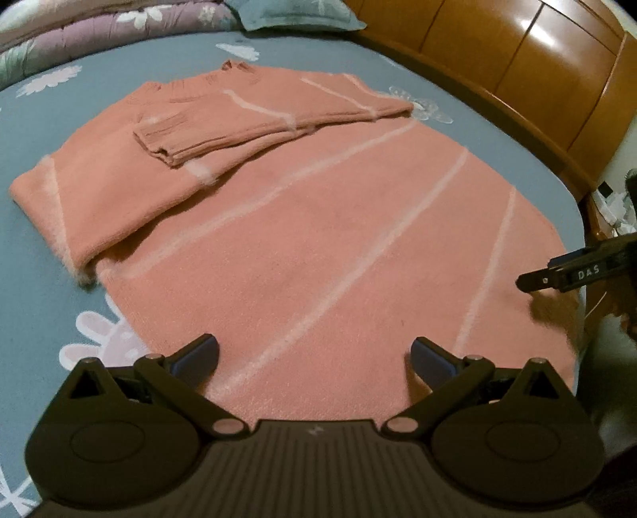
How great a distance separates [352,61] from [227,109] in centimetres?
49.9

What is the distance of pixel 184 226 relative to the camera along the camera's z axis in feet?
0.590

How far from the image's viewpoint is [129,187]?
17.6 cm

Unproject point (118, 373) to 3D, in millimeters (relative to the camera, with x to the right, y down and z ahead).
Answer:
(-67, 35, 79)

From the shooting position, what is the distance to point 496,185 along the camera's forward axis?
1.155 ft

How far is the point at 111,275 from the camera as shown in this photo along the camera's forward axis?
142 millimetres

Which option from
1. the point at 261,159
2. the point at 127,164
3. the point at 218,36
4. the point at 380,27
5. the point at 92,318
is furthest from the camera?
the point at 380,27

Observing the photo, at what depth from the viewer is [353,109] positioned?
0.334 metres

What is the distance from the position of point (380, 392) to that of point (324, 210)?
0.136 metres

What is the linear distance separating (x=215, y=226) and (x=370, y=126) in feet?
0.824

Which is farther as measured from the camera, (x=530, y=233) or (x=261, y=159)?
(x=530, y=233)

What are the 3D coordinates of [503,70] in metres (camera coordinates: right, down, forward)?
(0.505, -0.540, 0.540)

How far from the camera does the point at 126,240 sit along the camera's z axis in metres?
0.161

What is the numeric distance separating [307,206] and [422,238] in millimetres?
98

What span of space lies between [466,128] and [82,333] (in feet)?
2.168

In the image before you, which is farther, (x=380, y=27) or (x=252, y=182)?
(x=380, y=27)

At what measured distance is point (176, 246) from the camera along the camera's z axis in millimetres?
170

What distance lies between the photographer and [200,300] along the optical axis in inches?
6.05

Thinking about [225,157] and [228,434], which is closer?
[228,434]

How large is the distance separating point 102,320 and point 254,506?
0.147m

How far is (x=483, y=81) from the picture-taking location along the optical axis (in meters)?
0.595

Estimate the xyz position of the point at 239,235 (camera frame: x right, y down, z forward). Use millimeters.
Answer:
(-50, -23, 187)

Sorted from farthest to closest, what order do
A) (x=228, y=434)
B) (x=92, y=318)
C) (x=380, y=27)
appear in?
(x=380, y=27) → (x=92, y=318) → (x=228, y=434)
